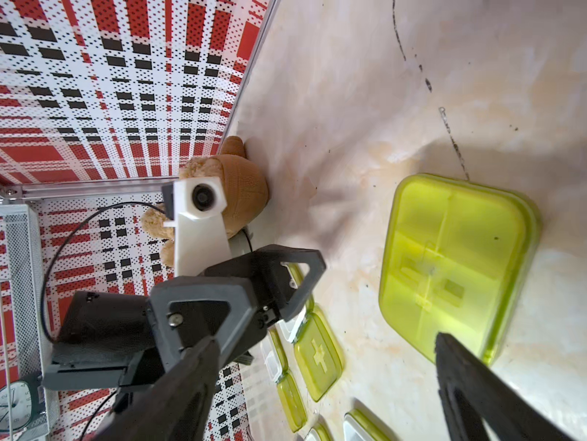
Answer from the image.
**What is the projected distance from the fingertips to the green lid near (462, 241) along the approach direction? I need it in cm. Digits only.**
3.9

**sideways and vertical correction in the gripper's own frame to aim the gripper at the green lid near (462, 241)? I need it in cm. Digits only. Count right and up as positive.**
(+6.6, +2.5)

